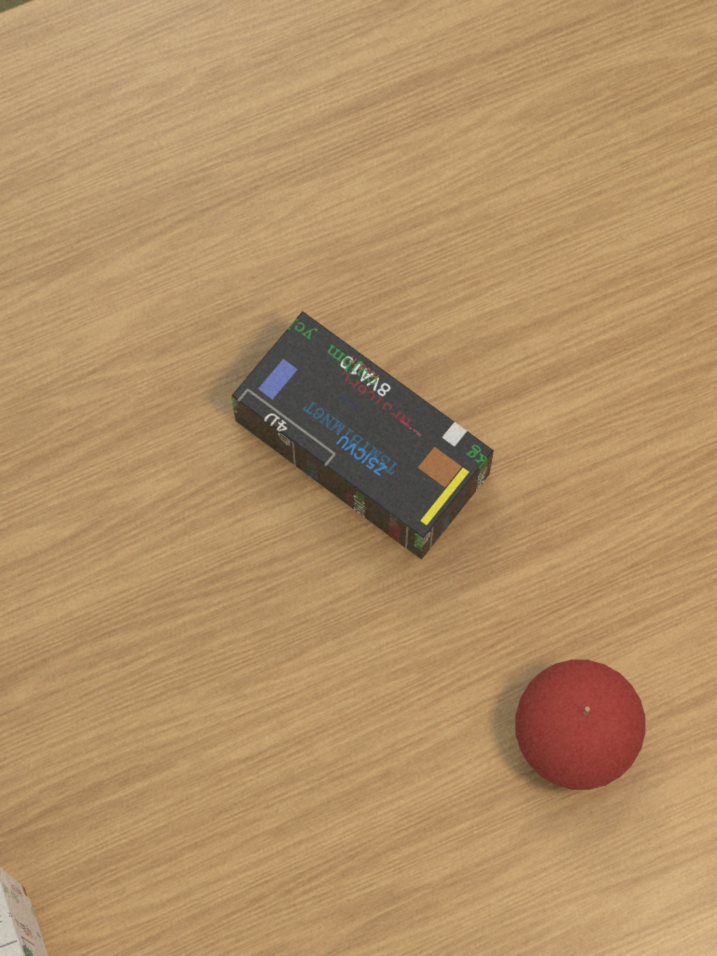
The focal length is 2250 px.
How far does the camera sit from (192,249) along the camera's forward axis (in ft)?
4.422

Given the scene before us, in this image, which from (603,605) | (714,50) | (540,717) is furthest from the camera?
(714,50)

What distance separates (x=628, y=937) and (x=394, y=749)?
164mm

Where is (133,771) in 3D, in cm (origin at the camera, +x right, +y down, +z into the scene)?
(-12.6, 16.4, 125.5)

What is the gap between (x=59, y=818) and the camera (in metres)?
1.248

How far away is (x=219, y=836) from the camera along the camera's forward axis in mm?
1244

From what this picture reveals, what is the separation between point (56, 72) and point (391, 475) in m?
0.345

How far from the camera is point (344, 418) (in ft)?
4.155

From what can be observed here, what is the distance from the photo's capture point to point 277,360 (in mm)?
1277

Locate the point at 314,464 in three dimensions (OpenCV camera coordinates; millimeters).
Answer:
(-25, -8, 1274)

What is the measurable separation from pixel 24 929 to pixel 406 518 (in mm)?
303

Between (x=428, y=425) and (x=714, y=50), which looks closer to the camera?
(x=428, y=425)

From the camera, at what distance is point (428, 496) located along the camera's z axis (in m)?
1.253

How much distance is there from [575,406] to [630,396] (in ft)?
0.108

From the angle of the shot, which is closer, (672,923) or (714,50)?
(672,923)

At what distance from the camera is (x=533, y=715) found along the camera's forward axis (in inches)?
47.56

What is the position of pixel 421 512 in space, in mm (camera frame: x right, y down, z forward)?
(35, 19, 1250)

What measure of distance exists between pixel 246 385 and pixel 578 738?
0.274m

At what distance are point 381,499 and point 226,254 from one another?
196mm

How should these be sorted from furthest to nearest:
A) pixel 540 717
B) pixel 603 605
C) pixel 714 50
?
1. pixel 714 50
2. pixel 603 605
3. pixel 540 717

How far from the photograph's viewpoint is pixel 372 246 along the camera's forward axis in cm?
134.8

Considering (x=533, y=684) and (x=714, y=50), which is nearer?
(x=533, y=684)

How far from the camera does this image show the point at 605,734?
47.11 inches
